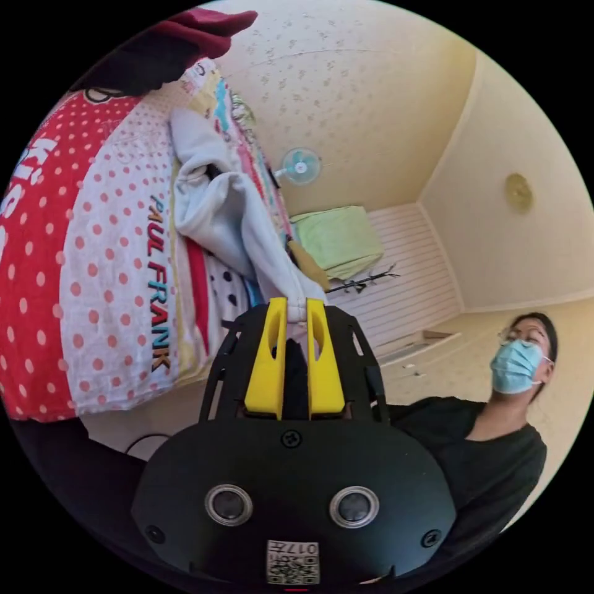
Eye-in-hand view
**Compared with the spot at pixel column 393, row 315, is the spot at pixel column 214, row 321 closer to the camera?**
Yes

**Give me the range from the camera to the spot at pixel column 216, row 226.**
That's 0.18 m.

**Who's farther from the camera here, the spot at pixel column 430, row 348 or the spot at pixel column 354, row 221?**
It would be the spot at pixel column 354, row 221.

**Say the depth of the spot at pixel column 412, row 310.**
It's roughly 2.21 m from the lens.

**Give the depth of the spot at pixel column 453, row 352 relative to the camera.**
Approximately 1.13 m.

